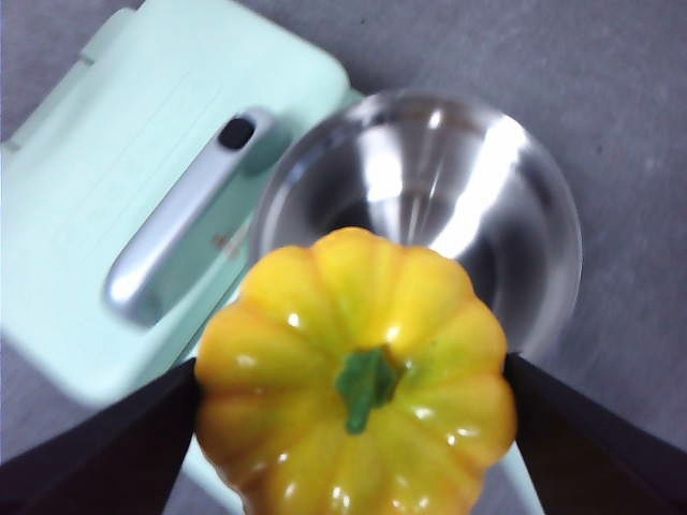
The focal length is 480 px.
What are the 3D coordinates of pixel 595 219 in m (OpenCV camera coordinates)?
(0.185, -0.028, 0.371)

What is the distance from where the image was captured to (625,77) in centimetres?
39.7

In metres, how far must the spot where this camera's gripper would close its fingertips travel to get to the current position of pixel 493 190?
0.15

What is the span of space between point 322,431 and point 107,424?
39 millimetres

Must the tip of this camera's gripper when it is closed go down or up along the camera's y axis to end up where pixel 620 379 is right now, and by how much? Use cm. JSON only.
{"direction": "down", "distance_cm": 5.7}

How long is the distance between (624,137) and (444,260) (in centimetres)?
34.5

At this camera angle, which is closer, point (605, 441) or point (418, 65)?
point (605, 441)

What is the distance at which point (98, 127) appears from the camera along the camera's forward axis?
1.018 feet

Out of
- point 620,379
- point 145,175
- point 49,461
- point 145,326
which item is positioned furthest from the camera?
point 620,379

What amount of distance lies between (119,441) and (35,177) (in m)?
0.28

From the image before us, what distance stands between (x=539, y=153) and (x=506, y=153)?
0.049 feet

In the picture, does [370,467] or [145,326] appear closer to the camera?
[370,467]

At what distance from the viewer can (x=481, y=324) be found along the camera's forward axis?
10.7 cm

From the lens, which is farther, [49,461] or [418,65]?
[418,65]

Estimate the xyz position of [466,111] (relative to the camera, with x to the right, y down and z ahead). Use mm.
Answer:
(55, -70, 235)

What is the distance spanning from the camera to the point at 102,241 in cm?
29.1

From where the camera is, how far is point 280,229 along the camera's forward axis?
244 millimetres

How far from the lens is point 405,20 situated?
0.42m

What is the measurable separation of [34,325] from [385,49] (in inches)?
13.19

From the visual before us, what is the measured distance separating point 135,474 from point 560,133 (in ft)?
1.28

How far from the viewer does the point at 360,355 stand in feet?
0.33

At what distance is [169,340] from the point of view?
283 millimetres

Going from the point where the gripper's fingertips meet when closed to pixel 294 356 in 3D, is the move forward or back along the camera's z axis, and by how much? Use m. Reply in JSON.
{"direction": "back", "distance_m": 0.024}

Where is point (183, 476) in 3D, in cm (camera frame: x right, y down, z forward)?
(-12.0, 15.7, 34.5)

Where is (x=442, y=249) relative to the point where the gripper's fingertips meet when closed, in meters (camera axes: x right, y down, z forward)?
(0.048, -0.033, 0.136)

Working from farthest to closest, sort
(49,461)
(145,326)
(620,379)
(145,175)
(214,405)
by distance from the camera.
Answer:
1. (620,379)
2. (145,175)
3. (145,326)
4. (214,405)
5. (49,461)

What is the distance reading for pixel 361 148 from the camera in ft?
0.83
